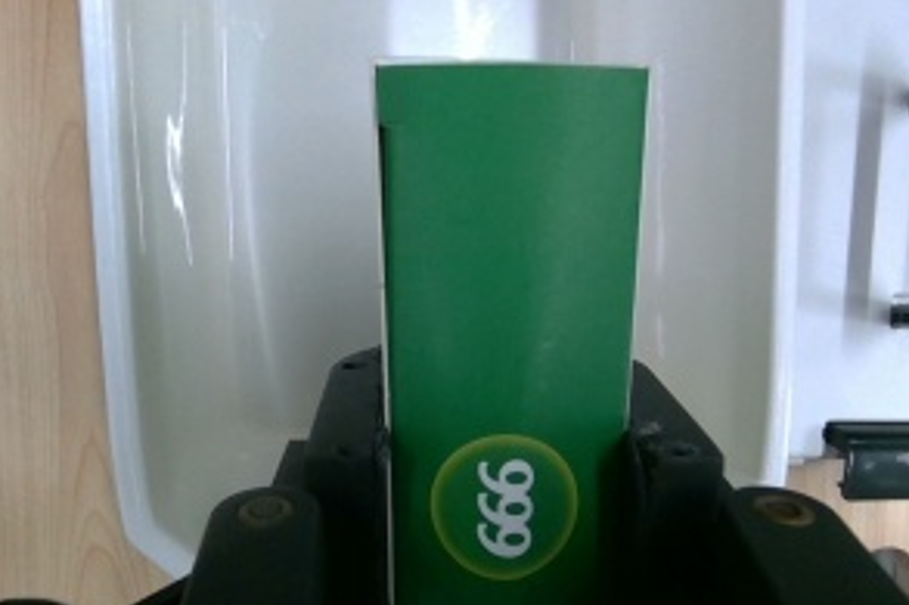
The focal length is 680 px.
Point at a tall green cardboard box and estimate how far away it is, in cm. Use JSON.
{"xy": [510, 138], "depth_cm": 7.5}
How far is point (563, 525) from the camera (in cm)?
8.4
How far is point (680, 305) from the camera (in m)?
0.300
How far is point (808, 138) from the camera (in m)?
0.287
